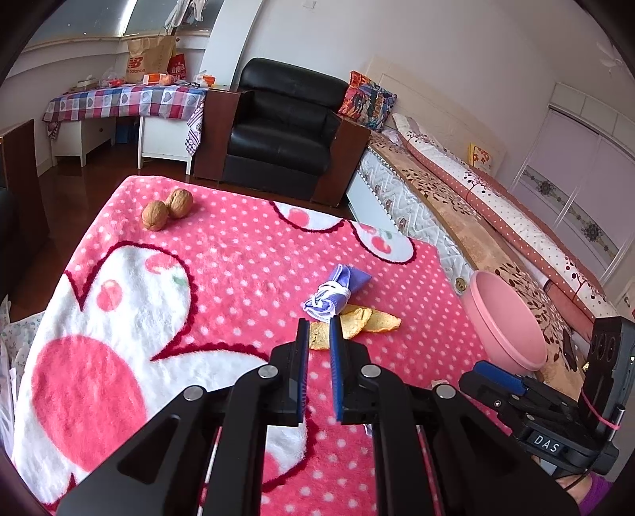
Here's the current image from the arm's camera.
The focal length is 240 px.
Between the spot at (x=125, y=345) and the spot at (x=267, y=91), the more distant from the lens is the spot at (x=267, y=91).
Relative to the spot at (x=355, y=367), the spot at (x=511, y=178) is further back by two hundred five centimetres.
A string stretched from the spot at (x=146, y=385) to the spot at (x=125, y=345) would measure four centimetres.
Out of the spot at (x=146, y=385) and the spot at (x=175, y=162), the one further from the camera is the spot at (x=175, y=162).
The distance between the lens and the spot at (x=311, y=371) is nineteen centimetres.
The vector from the spot at (x=175, y=162) to the spot at (x=355, y=367) has a length of one hundred sixty-nine centimetres.
